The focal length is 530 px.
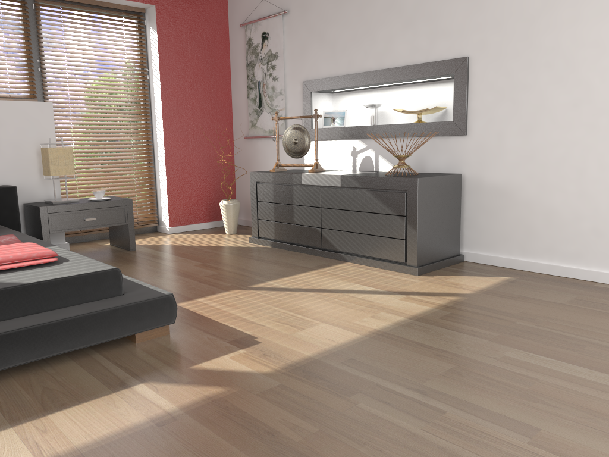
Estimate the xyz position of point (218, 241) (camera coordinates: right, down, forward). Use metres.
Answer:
(-0.76, 0.11, 4.64)

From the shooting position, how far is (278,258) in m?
3.88

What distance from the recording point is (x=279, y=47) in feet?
15.7

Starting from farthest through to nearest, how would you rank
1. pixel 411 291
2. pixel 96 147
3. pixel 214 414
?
pixel 96 147 → pixel 411 291 → pixel 214 414

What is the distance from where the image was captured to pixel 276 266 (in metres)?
3.63

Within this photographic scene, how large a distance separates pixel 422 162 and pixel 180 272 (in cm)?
188

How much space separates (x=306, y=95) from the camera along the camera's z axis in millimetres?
4606

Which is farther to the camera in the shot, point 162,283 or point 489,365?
point 162,283

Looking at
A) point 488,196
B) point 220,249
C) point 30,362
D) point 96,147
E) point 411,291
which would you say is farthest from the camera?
point 96,147

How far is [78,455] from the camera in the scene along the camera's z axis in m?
1.43

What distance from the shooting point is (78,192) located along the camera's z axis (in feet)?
15.3

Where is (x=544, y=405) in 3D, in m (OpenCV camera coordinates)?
(0.75, 0.55, 1.65)

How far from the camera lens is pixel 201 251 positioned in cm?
421

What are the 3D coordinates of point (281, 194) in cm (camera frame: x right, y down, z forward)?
(-18, -27, 418)

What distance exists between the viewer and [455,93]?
11.7ft

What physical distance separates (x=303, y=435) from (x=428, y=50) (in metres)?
2.98

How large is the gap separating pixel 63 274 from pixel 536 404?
185cm

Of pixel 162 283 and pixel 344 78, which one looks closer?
pixel 162 283

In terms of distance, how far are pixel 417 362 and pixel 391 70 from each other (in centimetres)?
257

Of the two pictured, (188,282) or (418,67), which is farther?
(418,67)

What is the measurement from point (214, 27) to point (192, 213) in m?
1.85

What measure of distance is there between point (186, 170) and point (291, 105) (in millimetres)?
1230

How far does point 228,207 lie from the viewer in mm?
4895
